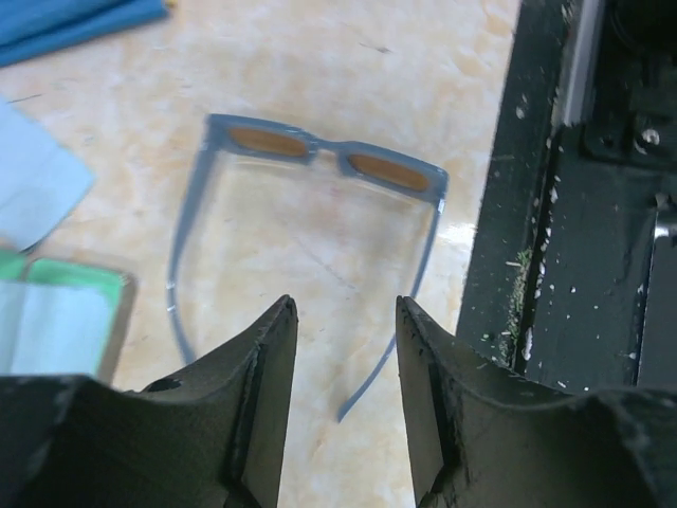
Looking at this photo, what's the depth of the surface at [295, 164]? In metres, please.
0.274
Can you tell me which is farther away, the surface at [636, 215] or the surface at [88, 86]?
surface at [88, 86]
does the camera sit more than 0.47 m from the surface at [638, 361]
No
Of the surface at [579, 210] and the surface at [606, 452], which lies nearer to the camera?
surface at [606, 452]
